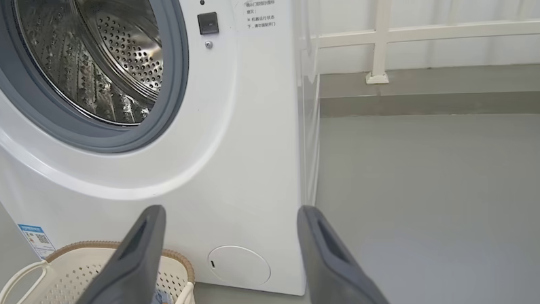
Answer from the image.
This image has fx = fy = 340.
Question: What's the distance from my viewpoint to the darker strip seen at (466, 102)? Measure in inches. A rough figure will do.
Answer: 39 in

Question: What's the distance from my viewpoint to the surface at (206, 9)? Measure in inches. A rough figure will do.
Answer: 13 in

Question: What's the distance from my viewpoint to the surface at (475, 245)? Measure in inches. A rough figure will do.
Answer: 25 in

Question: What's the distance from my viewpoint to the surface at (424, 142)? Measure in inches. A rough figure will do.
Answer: 37 in

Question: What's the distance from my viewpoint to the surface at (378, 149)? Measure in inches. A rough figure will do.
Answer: 37 in

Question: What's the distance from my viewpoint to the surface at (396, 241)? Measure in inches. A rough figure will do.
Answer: 26 in

